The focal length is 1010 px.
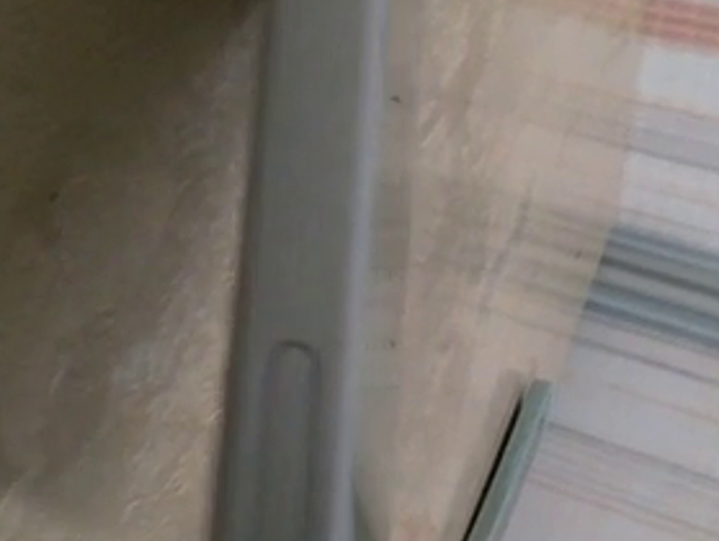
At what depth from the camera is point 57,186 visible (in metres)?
0.100

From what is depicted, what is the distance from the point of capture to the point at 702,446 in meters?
0.759

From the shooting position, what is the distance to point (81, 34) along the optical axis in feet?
0.317

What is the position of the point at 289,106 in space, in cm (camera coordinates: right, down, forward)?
(-0.5, -1.2, 7.4)

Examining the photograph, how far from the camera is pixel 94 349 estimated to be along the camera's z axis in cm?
11.5

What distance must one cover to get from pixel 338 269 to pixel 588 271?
64.0 centimetres

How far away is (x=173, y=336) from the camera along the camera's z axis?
0.440 ft

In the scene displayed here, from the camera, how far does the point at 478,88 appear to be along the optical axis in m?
0.250

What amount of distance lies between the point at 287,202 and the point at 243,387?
0.014 m

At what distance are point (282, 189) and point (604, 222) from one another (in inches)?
24.90

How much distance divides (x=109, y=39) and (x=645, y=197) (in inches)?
26.39

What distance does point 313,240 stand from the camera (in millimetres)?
71

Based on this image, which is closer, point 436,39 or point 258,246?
point 258,246

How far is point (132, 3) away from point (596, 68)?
0.358 m

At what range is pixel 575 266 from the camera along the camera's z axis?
61.0cm

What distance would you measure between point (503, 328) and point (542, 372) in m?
0.215

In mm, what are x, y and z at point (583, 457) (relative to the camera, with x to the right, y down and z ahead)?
(172, 144, 770)

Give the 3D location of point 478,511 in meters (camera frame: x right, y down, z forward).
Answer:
(0.061, 0.125, 0.519)

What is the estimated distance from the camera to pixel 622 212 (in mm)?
768
